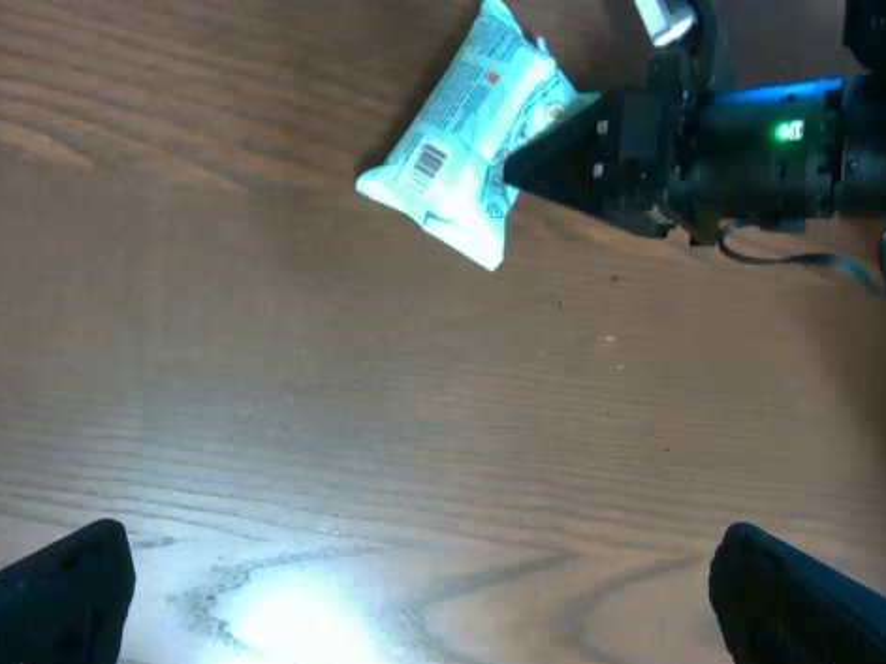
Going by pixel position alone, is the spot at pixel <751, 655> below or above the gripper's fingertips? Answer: Below
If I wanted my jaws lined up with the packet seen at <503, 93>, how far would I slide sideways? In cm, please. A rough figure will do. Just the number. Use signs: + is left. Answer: -4
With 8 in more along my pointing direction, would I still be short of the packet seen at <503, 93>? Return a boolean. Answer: True
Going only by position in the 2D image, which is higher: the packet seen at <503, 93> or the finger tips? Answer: The packet seen at <503, 93>
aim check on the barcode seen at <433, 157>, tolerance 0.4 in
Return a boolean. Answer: False
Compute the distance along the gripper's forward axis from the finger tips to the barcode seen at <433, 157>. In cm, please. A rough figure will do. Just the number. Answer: 25
